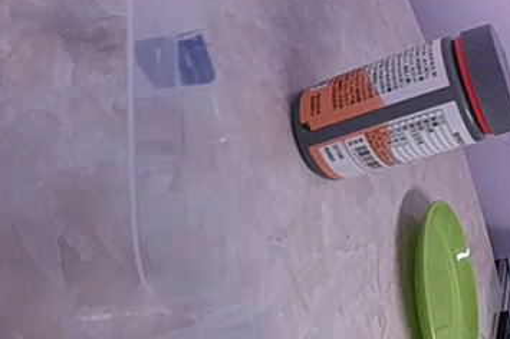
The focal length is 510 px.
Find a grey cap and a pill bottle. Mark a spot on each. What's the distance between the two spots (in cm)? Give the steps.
Grey cap: pixel (486, 61), depth ≈ 19.2 cm
Pill bottle: pixel (437, 96), depth ≈ 20.6 cm
Difference across the image ≈ 2.3 cm
Depth difference = 20.6 − 19.2 = 1.4 cm
Straight-line distance = √(difference across the image² + depth difference²) = √(2.3² + 1.4²) = 2.7 cm
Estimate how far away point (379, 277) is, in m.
0.304
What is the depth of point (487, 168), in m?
0.657
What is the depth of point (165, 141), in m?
0.180
